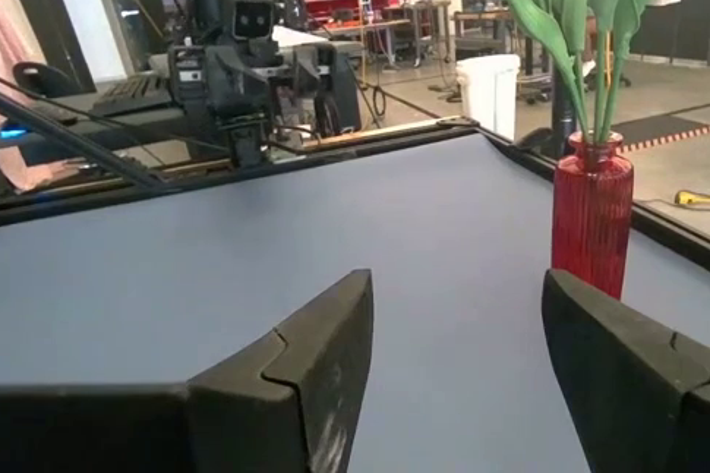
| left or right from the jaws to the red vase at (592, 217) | Right |
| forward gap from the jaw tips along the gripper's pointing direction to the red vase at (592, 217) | 0.197 m |
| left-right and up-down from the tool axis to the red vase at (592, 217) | Right: 0.107 m, down: 0.058 m |
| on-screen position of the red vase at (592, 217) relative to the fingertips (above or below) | Above |
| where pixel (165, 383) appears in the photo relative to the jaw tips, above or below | Below |
